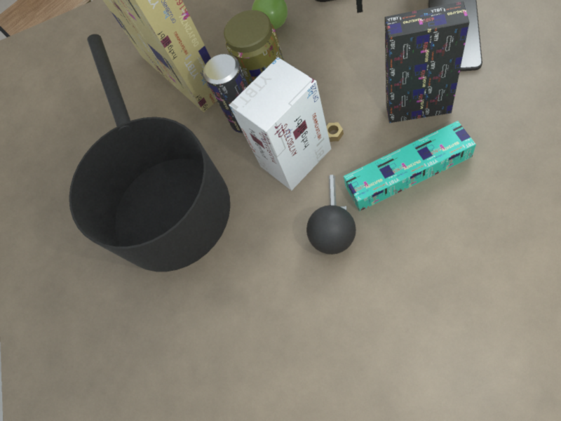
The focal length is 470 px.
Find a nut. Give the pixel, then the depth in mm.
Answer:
(336,135), 716 mm

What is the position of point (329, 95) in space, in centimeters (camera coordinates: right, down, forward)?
(7.9, -18.7, 76.5)

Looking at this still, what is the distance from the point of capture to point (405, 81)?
63.2 cm

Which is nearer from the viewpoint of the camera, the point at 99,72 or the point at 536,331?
the point at 536,331

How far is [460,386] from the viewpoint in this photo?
1.830 ft

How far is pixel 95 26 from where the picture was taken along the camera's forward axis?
0.95m

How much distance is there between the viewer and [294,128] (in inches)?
23.91

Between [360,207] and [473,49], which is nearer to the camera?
[360,207]

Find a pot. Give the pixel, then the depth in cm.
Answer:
[147, 186], 76.4 cm

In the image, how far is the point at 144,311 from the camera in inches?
26.86

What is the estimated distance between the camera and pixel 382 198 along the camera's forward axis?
0.67 m

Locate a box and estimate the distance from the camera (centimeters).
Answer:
[283, 122], 58.0 centimeters

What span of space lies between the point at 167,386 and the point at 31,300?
0.892 ft

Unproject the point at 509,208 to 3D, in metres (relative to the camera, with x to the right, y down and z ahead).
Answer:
(0.307, -0.003, 0.630)

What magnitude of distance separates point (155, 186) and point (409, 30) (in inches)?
17.54

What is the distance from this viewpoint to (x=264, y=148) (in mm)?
630

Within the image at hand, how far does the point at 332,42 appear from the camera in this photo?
0.81 m

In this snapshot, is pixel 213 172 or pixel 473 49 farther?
pixel 473 49

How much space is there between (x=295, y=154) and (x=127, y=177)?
291 millimetres

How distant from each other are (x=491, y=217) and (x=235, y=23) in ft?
1.50
